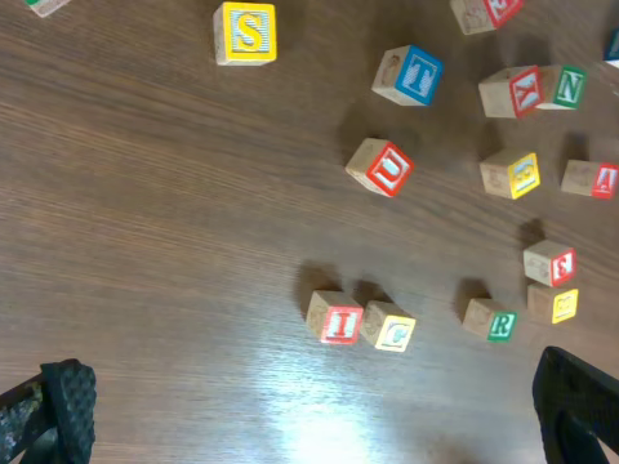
Tell me how to nudge the arm so it's aiming right at the cube near (x=410, y=70). -> right 74 millimeters; up 47 millimeters
In this picture, how far from the camera is the cube near (x=410, y=70)? -> roughly 279 millimeters
